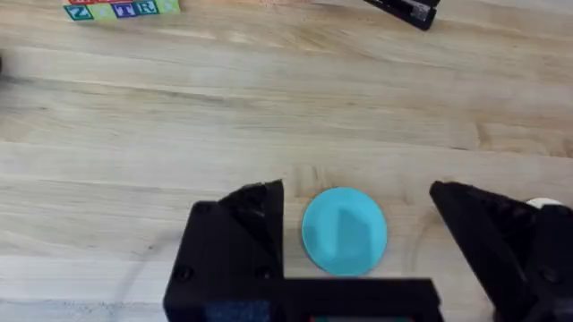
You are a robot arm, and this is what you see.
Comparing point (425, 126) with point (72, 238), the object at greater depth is point (425, 126).
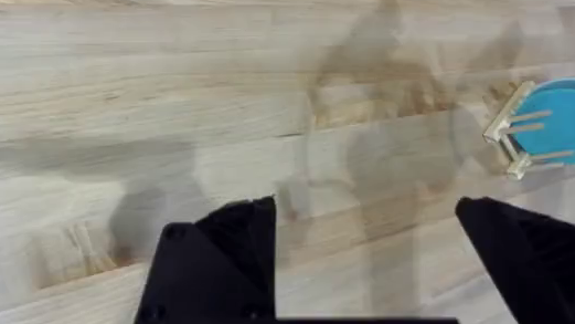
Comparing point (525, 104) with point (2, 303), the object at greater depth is point (525, 104).
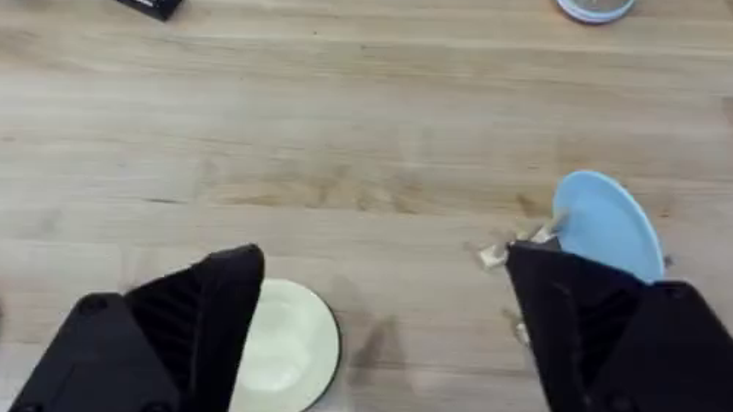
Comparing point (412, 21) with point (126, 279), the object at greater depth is point (412, 21).
